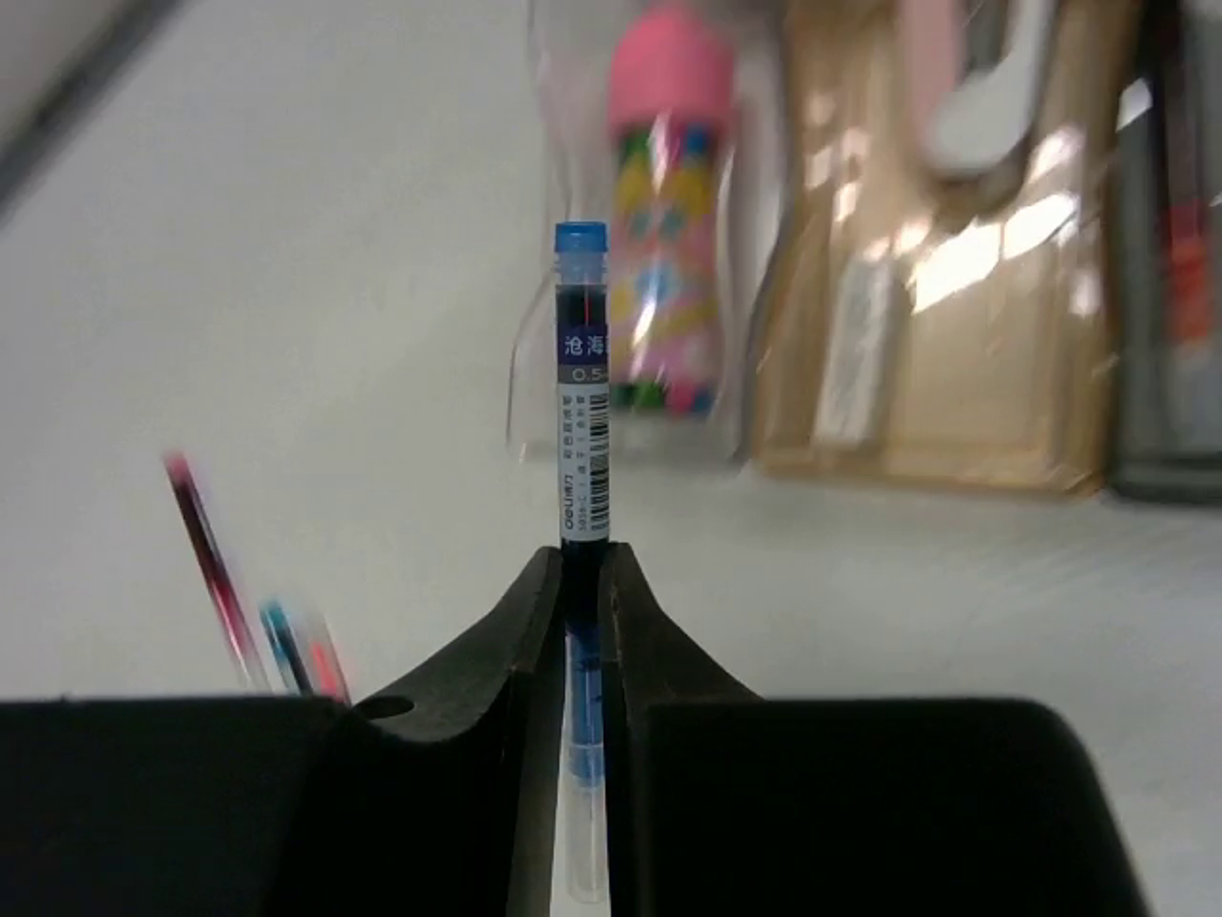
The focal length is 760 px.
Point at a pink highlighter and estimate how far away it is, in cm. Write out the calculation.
Pixel: (673, 67)
Edges: (615, 208), (717, 211)
Apparent span = sqrt((717 - 615)**2 + (211 - 208)**2) = 102 px
Actual span ~ 3.1 cm
Depth = focal length * actual span / apparent span = 760 * 3.1 / 102 = 23.1 cm
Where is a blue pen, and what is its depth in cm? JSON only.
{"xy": [277, 629], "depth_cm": 36.1}
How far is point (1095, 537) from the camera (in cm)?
21.6
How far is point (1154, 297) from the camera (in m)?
0.203
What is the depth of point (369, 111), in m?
0.328
